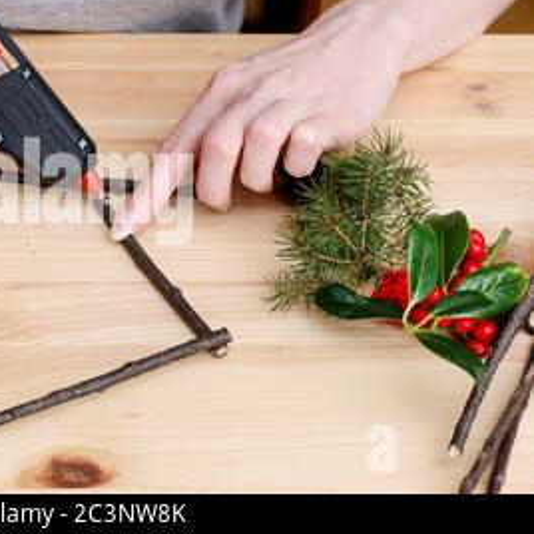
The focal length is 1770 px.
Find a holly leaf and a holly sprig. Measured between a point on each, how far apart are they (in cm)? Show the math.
Holly leaf: at (353, 303), depth ≈ 89.1 cm
Holly sprig: at (439, 273), depth ≈ 89.0 cm
Difference across the image ≈ 4.5 cm
Depth difference = 89.1 - 89.0 = 0.1 cm
Straight-line distance = √(difference across the image² + depth difference²) = √(4.5² + 0.1²) = 4.5 cm
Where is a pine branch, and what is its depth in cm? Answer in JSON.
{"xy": [349, 220], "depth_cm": 94.2}
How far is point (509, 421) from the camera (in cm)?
85.0
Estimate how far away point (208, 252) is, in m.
0.965
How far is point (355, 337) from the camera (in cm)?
90.7
